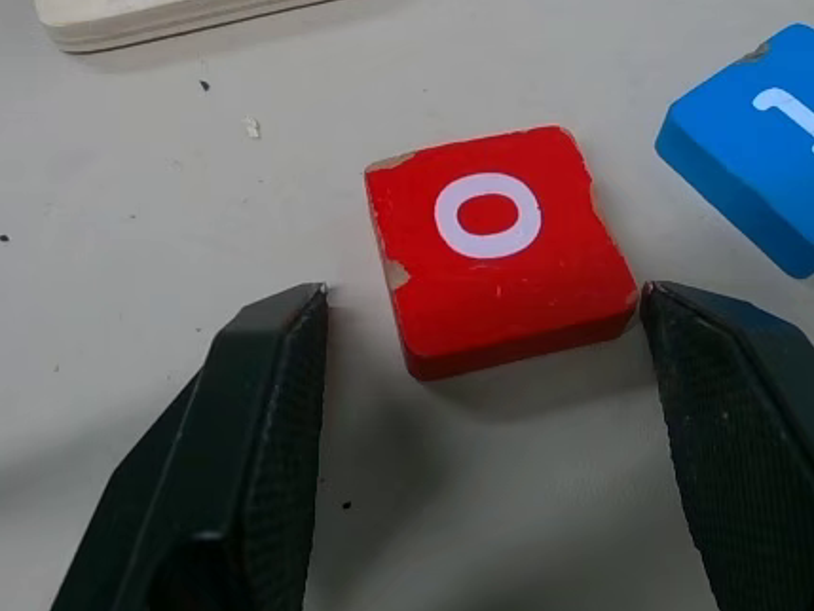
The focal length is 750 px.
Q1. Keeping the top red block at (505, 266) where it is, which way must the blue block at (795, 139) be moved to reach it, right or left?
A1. Left

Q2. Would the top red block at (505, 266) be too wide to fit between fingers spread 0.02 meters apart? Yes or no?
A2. Yes

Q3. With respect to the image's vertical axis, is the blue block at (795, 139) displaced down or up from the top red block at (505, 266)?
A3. Up

